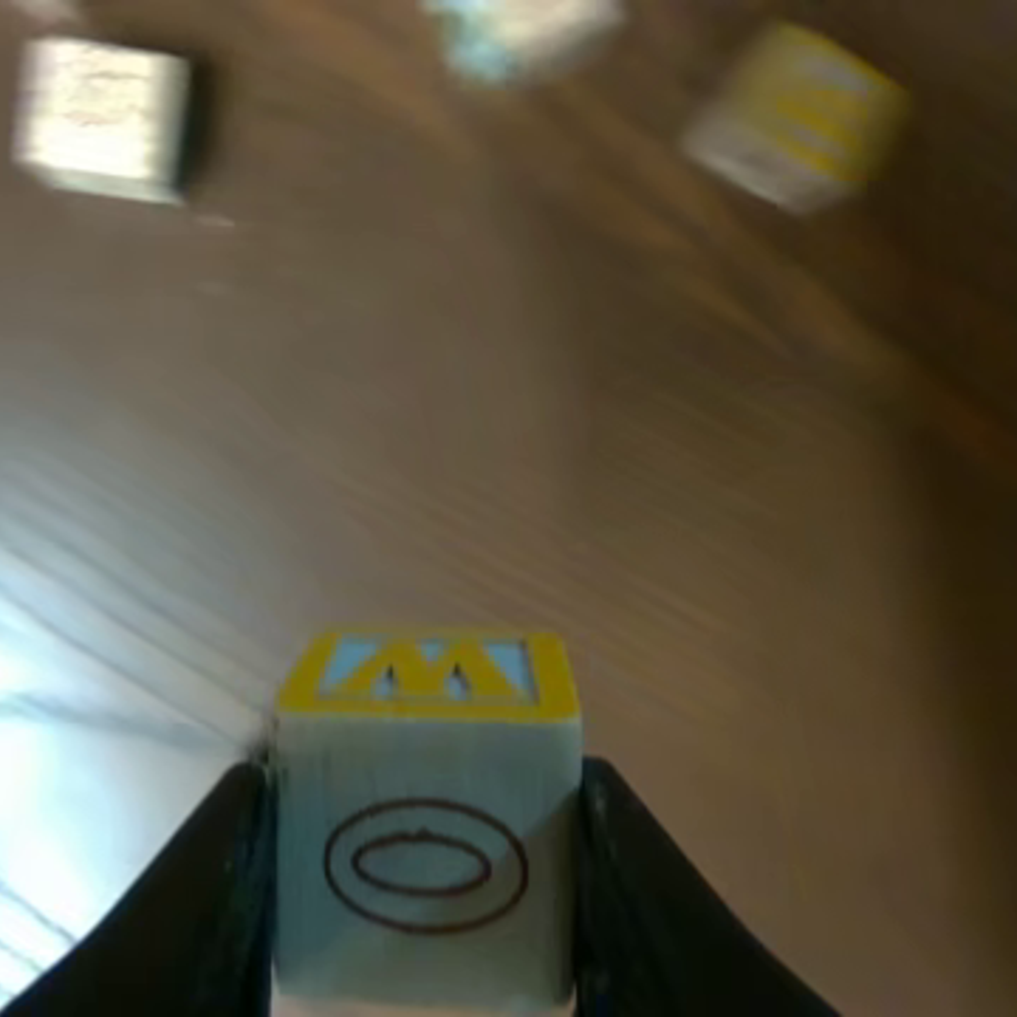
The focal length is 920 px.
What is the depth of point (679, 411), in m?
0.27
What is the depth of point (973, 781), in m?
0.29
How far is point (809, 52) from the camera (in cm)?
23.3
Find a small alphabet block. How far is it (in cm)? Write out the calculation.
Pixel: (430, 744)
Edge pixels: (281, 819), (572, 819)
Size in pixels = 572 - 281 = 291 px
True size ≈ 2.7 cm
Depth = focal length · true size / size in pixels = 920 · 2.7 / 291 = 8.5 cm
